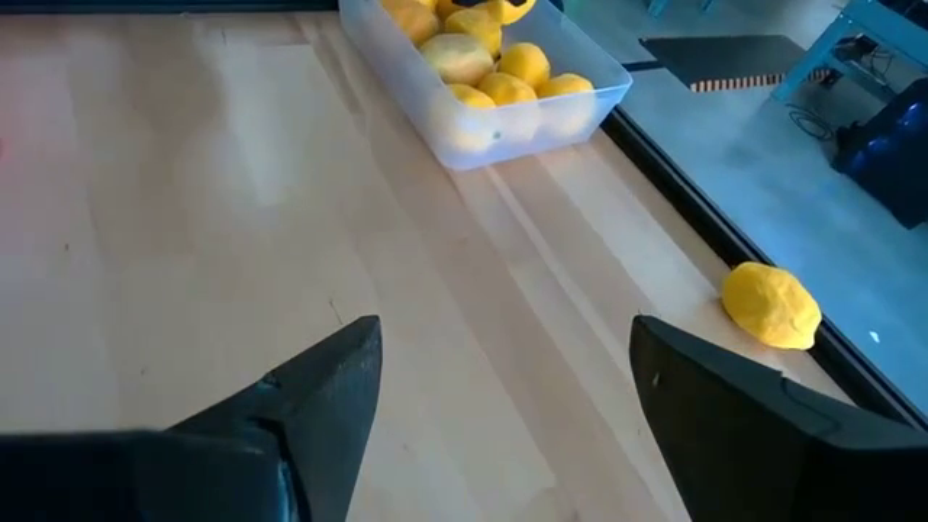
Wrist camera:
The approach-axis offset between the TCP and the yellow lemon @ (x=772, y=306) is 0.200 metres.
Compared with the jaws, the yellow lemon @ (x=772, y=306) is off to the right.
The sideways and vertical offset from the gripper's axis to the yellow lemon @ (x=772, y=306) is 0.206 metres to the right and 0.091 metres down.
